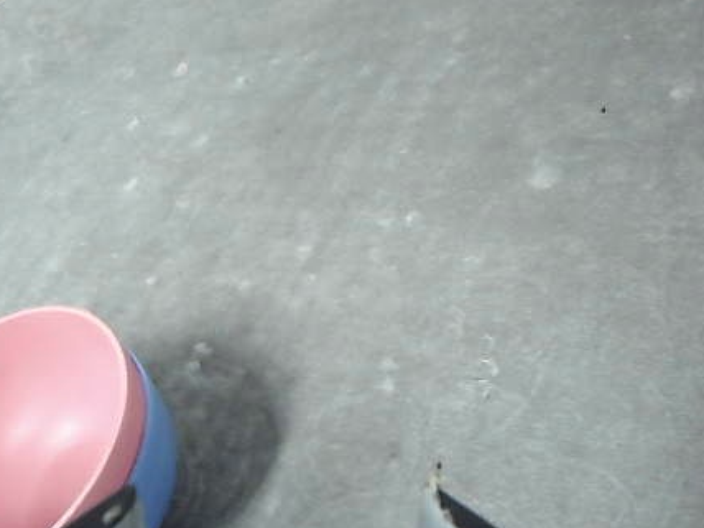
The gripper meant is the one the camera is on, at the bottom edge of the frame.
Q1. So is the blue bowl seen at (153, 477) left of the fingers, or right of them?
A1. Going by the photo, left.

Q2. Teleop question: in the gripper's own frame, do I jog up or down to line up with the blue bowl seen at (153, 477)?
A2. You'd move down.

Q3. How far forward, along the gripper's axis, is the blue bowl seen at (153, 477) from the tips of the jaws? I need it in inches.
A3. 7.4 inches forward.

